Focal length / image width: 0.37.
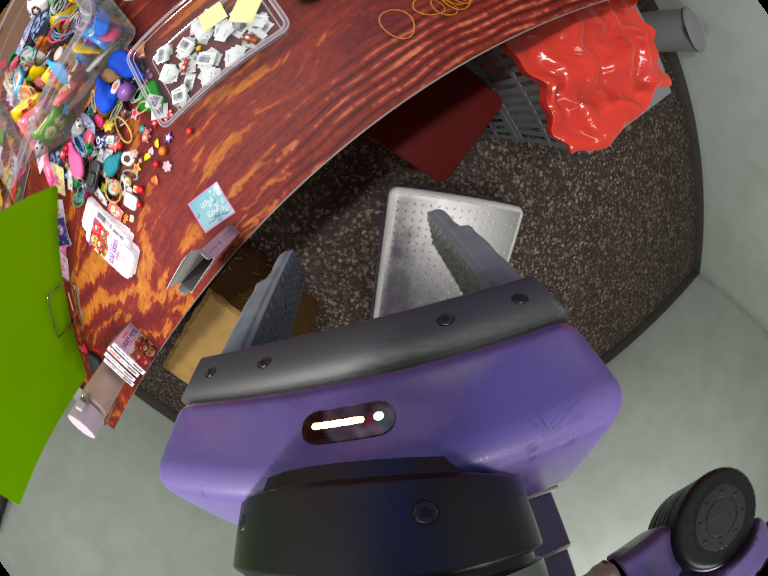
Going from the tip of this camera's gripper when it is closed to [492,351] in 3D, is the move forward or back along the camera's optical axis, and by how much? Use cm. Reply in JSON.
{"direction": "back", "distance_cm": 12.7}

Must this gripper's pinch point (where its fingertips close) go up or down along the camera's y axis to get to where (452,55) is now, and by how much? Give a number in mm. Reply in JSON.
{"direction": "up", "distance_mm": 260}

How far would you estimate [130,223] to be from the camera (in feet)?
1.055

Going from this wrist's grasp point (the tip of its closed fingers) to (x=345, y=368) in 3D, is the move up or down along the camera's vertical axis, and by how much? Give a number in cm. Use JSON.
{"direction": "down", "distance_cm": 4.6}

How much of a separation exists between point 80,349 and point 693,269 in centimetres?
380.0

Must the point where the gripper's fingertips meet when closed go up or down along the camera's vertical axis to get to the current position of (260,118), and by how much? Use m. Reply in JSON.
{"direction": "up", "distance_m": 0.182}

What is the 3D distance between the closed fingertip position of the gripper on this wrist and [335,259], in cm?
103.9

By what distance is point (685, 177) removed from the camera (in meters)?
1.051

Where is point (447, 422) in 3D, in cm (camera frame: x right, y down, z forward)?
(1.1, 2.4, 4.5)

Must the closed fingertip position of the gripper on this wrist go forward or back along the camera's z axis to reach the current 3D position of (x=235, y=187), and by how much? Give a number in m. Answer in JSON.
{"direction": "forward", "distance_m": 0.143}

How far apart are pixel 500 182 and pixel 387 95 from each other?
95.2cm

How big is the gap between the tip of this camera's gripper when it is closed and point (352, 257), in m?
1.031

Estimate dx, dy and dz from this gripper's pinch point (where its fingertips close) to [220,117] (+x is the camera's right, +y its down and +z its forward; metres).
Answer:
(-0.195, -0.189, 0.091)

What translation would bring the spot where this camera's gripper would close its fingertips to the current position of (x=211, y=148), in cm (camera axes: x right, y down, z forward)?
(-21.2, -15.5, 11.0)

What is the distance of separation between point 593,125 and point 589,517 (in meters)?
2.178

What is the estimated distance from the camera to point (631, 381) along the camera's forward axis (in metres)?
1.503

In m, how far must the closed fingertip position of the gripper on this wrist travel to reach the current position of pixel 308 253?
1.043

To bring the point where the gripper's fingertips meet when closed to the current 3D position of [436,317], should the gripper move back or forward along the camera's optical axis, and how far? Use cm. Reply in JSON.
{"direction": "back", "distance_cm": 11.2}

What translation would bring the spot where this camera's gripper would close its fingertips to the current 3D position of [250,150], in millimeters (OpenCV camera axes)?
(-156, -147, 121)

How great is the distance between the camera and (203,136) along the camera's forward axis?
0.928 feet
